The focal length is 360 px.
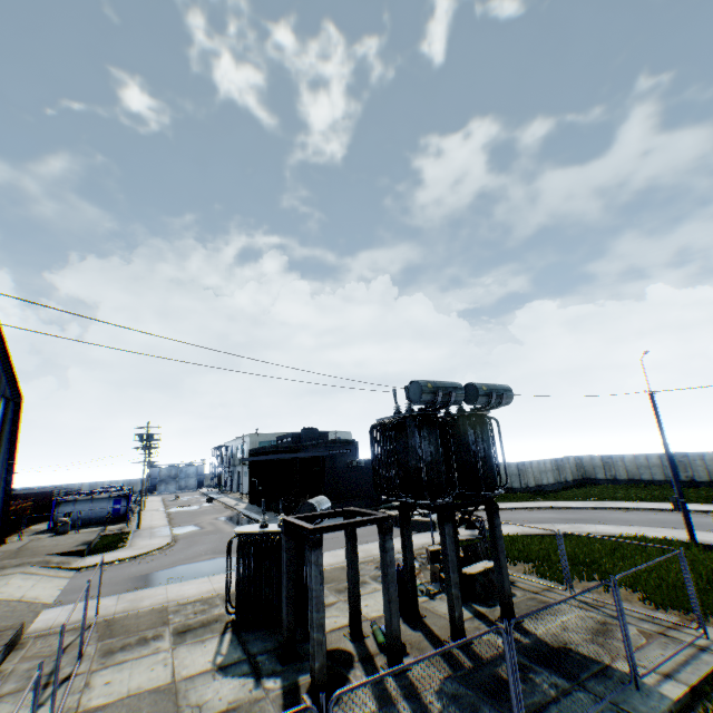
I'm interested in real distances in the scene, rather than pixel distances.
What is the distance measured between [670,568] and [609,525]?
10946 millimetres

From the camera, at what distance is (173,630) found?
482 inches

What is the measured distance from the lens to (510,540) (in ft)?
64.3

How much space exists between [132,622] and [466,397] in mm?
14690

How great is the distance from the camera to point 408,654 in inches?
386

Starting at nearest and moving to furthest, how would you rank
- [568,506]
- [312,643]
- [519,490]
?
[312,643] < [568,506] < [519,490]

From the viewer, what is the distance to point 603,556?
1647 cm

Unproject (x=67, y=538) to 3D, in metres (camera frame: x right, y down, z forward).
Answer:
(-22.72, 14.31, 28.02)

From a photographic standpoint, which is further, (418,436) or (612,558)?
(612,558)

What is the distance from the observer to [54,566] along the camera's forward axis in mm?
20812

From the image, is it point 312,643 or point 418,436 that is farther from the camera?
point 418,436

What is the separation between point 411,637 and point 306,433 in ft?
117

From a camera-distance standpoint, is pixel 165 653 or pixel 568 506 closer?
pixel 165 653

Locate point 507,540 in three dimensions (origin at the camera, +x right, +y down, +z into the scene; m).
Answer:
(8.38, 10.23, 19.78)

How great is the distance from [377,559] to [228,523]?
2157 centimetres

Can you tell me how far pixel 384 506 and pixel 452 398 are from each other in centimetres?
3007

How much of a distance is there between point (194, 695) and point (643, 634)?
1210cm

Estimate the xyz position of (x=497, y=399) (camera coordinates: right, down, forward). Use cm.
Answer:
(493, 150, 1247)

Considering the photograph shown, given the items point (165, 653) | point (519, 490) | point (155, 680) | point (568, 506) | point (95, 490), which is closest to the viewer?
point (155, 680)

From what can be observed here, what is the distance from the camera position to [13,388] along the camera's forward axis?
2730cm

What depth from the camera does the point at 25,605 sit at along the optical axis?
15.3 m

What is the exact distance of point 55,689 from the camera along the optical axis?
24.6 ft

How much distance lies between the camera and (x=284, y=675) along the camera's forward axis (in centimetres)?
923
